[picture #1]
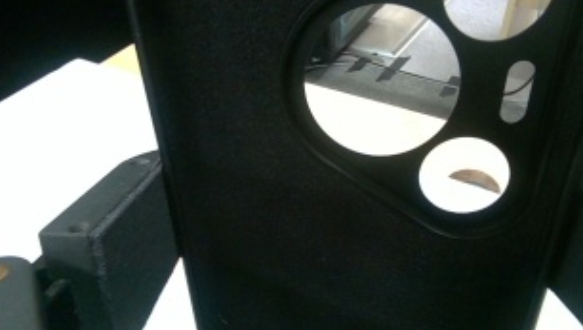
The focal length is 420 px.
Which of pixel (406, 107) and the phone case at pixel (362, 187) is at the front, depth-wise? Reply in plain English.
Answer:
The phone case at pixel (362, 187), by the look of it.
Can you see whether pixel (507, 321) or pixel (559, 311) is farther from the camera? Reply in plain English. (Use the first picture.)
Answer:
Pixel (559, 311) is further.
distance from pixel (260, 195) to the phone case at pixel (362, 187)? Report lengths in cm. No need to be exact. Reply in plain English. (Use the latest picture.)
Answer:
I'd say 2 cm.
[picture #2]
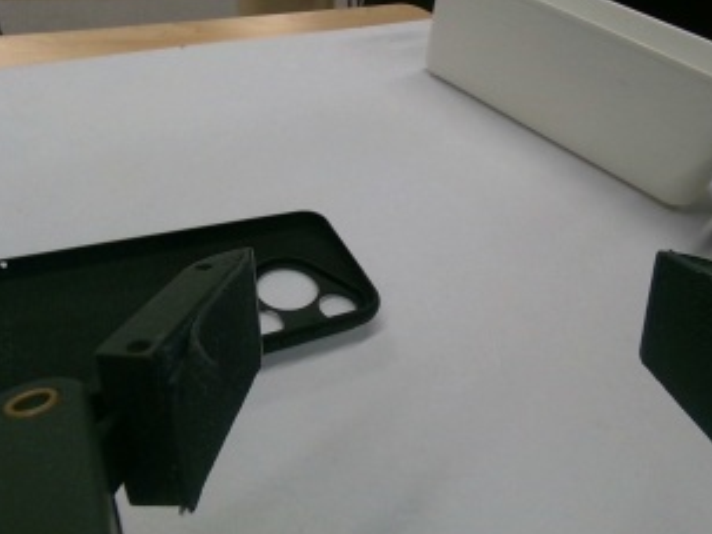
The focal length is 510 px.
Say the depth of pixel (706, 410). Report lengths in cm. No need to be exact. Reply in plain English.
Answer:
Roughly 8 cm.
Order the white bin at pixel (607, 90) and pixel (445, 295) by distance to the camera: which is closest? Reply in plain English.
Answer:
That would be pixel (445, 295).
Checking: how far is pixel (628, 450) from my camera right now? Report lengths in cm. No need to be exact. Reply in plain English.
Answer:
Somewhere near 21 cm.
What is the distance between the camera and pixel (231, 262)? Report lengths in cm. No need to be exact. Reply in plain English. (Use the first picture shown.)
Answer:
I'd estimate 8 cm.
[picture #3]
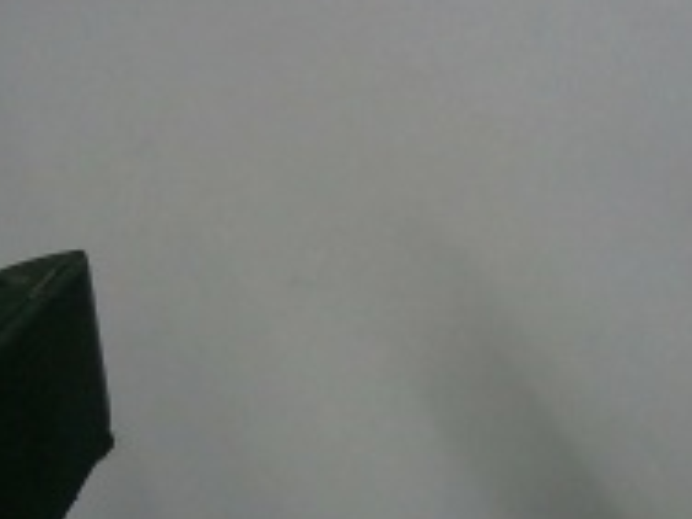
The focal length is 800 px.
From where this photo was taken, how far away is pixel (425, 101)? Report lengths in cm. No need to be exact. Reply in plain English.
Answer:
Looks like 21 cm.
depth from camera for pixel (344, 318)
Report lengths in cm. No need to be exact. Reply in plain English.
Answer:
It's roughly 18 cm from the lens.
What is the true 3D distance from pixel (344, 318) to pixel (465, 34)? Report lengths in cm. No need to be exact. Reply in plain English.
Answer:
Around 9 cm.
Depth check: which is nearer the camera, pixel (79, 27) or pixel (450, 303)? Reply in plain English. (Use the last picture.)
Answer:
I'd say pixel (450, 303).
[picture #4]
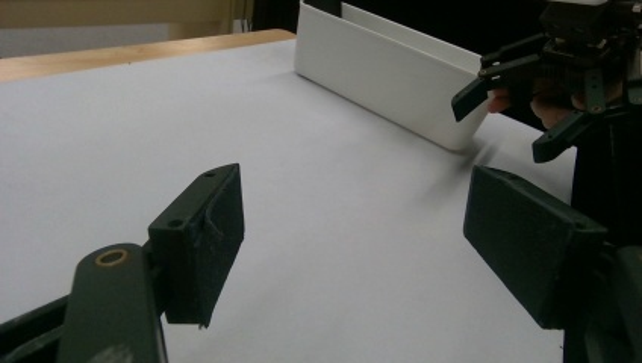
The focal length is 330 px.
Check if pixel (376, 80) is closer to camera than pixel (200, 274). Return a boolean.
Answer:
False
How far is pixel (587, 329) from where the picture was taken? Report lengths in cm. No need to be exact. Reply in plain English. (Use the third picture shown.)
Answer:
Maybe 17 cm.
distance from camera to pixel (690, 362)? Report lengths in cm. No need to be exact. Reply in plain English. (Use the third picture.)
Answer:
Somewhere near 16 cm.
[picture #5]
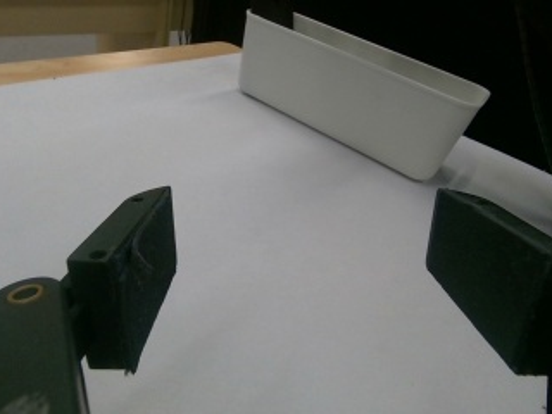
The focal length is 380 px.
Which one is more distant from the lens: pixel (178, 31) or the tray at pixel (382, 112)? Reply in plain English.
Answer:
It would be pixel (178, 31).
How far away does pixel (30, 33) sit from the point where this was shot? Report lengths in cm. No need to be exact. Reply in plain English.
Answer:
Close to 141 cm.
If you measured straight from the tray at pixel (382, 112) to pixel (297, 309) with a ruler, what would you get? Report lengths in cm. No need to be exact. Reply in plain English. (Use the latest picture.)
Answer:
roughly 24 cm
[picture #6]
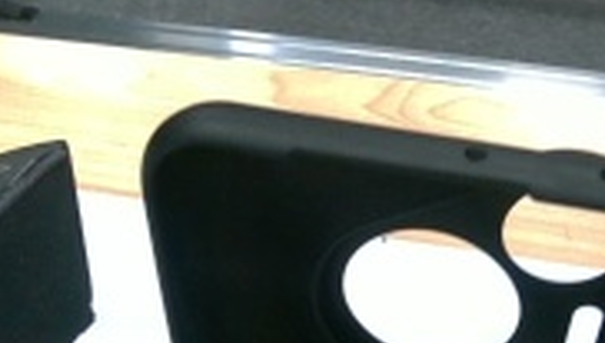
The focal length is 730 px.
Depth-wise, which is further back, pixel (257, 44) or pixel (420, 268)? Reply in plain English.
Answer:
Pixel (257, 44) is farther.
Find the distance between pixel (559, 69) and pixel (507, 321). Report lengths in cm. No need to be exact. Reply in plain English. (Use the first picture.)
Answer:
Around 5 cm.
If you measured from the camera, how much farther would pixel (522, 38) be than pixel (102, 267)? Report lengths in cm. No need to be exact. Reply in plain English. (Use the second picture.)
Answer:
I'd say 15 cm.
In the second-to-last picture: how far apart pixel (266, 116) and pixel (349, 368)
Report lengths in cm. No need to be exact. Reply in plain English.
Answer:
Somewhere around 31 cm.
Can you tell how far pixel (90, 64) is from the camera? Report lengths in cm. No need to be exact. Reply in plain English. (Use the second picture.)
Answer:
That's 38 cm.
